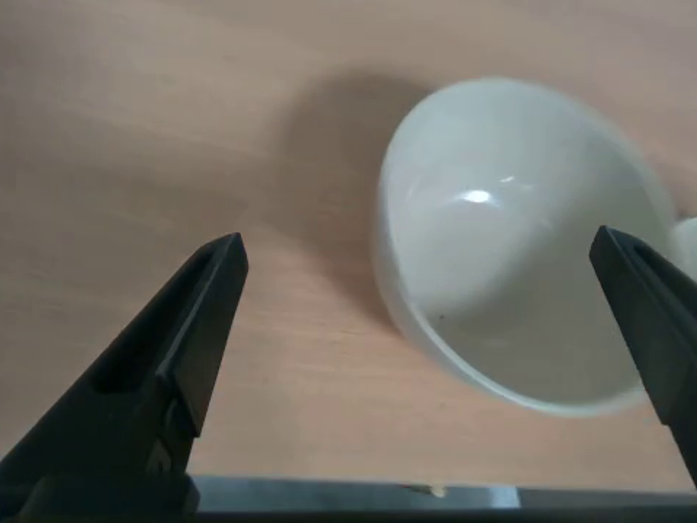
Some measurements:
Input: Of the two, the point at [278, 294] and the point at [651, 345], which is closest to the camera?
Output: the point at [651, 345]
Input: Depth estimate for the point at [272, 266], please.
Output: 0.227 metres
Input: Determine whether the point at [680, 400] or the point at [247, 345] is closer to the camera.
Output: the point at [680, 400]
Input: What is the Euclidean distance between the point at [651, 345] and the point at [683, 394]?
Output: 0.013 metres
